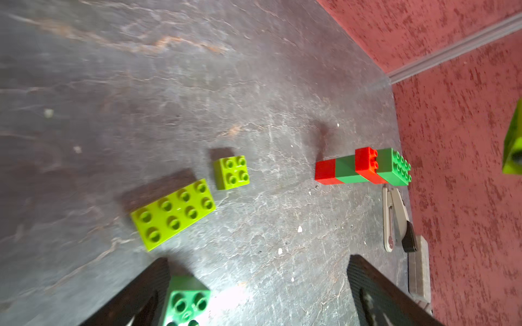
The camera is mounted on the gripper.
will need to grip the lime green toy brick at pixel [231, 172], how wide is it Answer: 1.4 inches.
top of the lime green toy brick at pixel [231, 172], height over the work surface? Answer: 1.0 inches.
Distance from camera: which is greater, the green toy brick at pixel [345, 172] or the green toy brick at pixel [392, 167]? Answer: The green toy brick at pixel [345, 172].
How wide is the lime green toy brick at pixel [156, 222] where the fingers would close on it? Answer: 1.2 inches.
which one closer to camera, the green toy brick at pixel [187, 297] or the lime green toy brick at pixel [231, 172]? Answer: The green toy brick.
